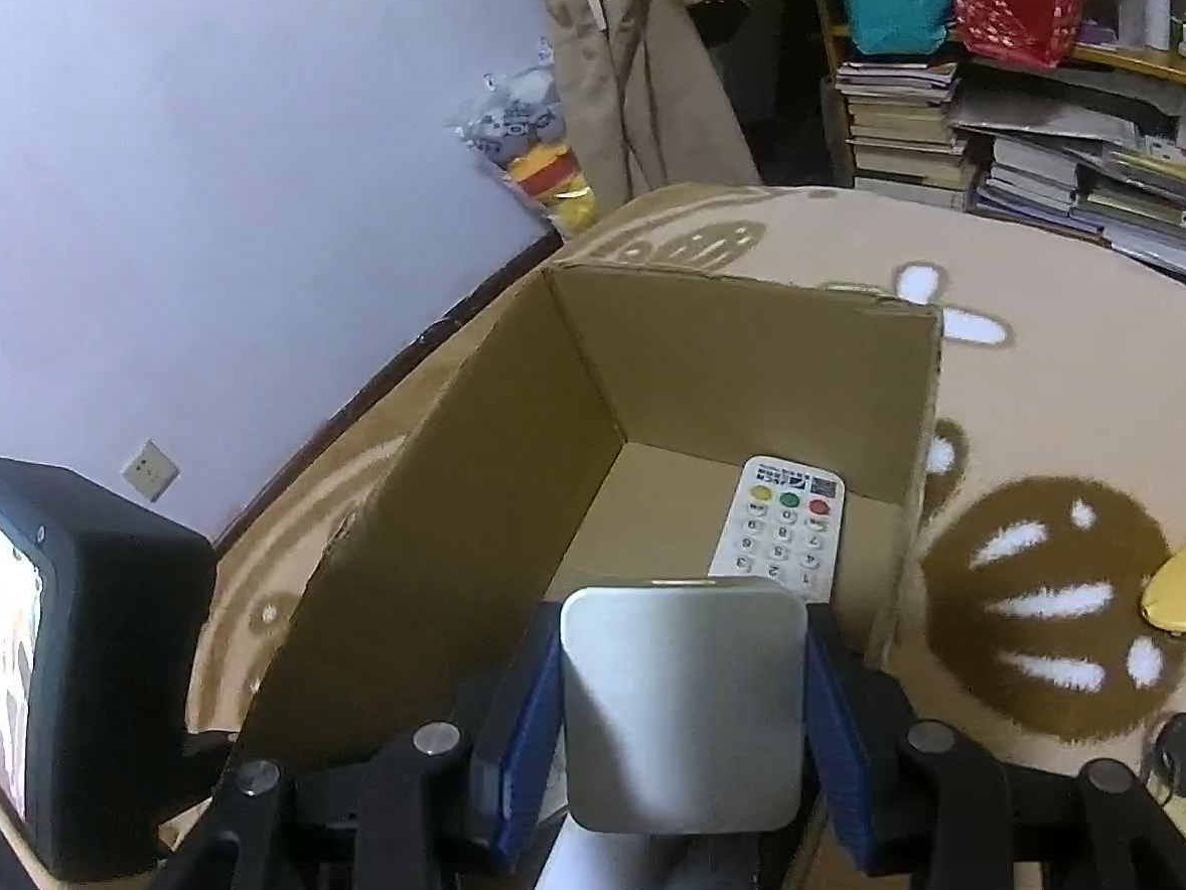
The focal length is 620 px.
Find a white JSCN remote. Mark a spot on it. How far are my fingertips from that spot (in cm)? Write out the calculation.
Where the fingertips would meet: pixel (684, 632), depth: about 12.9 cm
White JSCN remote: pixel (781, 530), depth: about 22.8 cm
Ahead = object depth - fingertip depth = 22.8 - 12.9 = 9.9 cm
Right of the fingertips: about 3.7 cm
Down from the fingertips: about -1.1 cm
Total distance = sqrt(ahead^2 + right^2 + down^2) = sqrt(9.9^2 + 3.7^2 + (-1.1)^2) = 10.6 cm
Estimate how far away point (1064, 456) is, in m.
0.24
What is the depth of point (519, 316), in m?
0.21
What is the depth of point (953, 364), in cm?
28.8
